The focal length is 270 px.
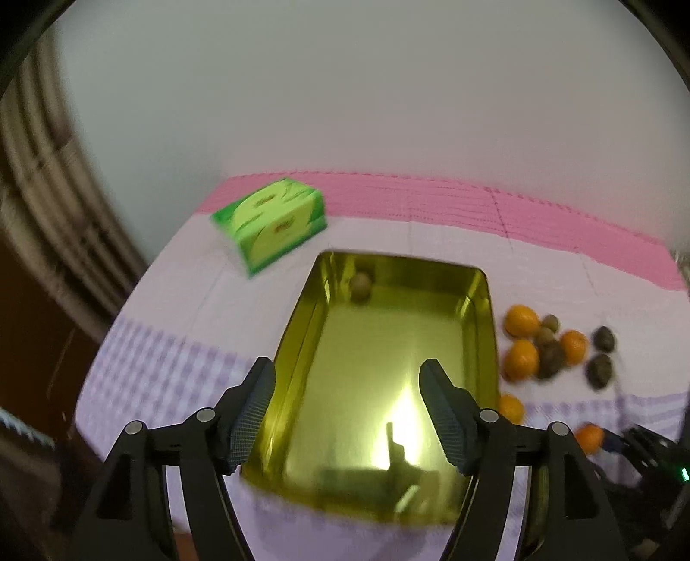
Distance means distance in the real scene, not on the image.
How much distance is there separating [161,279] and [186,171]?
1.244 feet

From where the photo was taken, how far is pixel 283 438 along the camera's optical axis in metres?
0.203

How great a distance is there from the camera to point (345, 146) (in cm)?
44.6

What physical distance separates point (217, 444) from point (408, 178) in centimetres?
49.1

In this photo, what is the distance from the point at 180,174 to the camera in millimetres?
555

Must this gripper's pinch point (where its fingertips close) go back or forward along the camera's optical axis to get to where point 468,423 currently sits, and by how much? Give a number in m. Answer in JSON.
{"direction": "back", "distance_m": 0.061}

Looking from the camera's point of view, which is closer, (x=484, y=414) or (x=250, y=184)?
(x=484, y=414)

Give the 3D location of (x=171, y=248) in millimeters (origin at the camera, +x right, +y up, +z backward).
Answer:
(-305, 76, -389)

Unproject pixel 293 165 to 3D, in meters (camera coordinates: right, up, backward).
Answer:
(-0.107, 0.261, -0.497)

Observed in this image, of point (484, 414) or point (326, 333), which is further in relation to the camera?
point (326, 333)

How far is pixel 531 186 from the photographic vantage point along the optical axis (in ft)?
1.290

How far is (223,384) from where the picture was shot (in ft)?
0.773

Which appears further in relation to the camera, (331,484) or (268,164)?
(268,164)

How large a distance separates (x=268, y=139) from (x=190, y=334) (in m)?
0.402

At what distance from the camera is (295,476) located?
0.594ft

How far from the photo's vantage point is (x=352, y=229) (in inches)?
14.64

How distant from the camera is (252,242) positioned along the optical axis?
298 millimetres

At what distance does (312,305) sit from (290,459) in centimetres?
15.2

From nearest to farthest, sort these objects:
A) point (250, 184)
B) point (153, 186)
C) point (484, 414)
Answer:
point (484, 414)
point (250, 184)
point (153, 186)

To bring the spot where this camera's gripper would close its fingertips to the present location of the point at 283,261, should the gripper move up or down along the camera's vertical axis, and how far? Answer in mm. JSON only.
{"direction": "up", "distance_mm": 74}

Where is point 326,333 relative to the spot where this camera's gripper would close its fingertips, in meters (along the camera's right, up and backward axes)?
(-0.019, -0.007, -0.136)

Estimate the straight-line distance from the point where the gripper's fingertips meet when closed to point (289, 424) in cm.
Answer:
12.5

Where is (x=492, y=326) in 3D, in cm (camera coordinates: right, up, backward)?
(12.5, -2.9, -20.0)

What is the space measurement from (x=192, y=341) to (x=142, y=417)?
116 mm

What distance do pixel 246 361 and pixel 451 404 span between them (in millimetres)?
222

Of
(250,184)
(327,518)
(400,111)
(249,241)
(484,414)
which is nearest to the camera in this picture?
(484,414)

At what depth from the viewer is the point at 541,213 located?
377 millimetres
